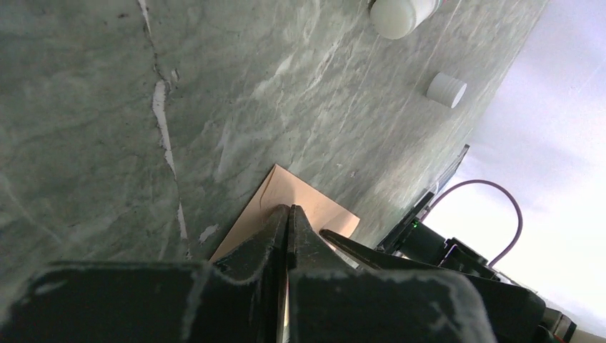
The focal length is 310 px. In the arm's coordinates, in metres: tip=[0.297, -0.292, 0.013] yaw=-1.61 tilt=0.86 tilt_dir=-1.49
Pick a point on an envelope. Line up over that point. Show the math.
Envelope: pixel (284, 189)
Spot straight below the gripper: (284, 205)
Gap right in the image ≈ 0.001 m
Gap up in the image ≈ 0.012 m
Image right, in the arm's axes = (cos(yaw), sin(yaw)) = (cos(-1.61), sin(-1.61)) = (-0.039, -0.999)
Image up, in the arm's axes = (-sin(yaw), cos(yaw)) = (0.999, -0.039)
Move = gap right * image right + gap up * image up = 0.001 * (-0.039, -0.999) + 0.012 * (0.999, -0.039) = (0.012, -0.001) m
Goal = tip + move = (0.297, -0.292) + (0.012, -0.001) = (0.309, -0.293) m
Length of the move = sqrt(0.012^2 + (-0.001)^2) = 0.012 m
Lined up to begin with (within 0.02 m)? 0.012 < 0.02, so yes
